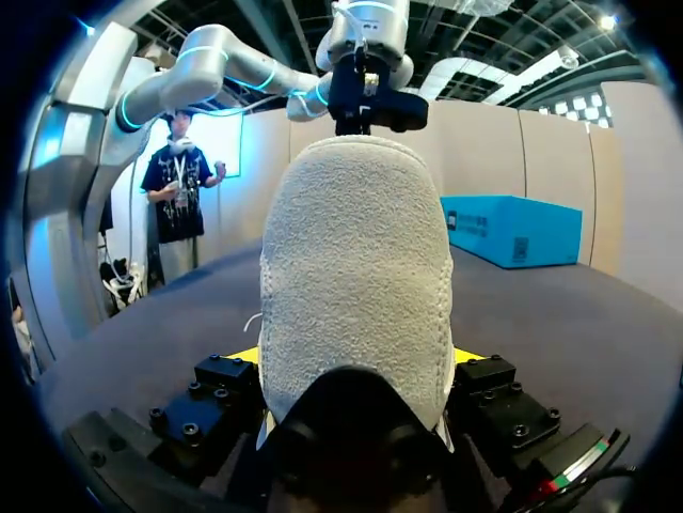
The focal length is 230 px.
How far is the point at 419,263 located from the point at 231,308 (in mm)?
242

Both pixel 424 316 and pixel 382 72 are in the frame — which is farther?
pixel 382 72

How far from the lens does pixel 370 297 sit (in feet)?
0.215

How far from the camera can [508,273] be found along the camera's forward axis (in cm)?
34.1

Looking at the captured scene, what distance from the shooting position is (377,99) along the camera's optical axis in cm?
18.4

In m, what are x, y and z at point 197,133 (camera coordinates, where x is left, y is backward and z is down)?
(1.415, -1.382, -1.158)

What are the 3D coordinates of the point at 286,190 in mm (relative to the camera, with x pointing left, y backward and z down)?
(25, -75, -26)

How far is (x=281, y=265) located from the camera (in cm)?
7.1

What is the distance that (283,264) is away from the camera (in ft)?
0.233

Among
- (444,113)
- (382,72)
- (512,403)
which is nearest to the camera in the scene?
(512,403)

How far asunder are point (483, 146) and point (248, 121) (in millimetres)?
2081

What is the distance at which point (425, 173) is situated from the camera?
7.9cm

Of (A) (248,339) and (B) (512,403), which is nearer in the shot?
(B) (512,403)

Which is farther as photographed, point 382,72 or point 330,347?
point 382,72

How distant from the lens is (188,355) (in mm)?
140

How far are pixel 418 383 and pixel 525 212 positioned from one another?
434 millimetres

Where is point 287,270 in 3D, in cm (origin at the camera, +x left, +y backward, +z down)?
(2.2, -7.0, 0.3)

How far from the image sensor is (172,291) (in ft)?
0.903

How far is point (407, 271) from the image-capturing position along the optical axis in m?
0.068

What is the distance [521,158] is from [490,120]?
430mm

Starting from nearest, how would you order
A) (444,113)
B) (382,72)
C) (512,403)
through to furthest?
(512,403) < (382,72) < (444,113)

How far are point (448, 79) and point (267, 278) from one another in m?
5.198
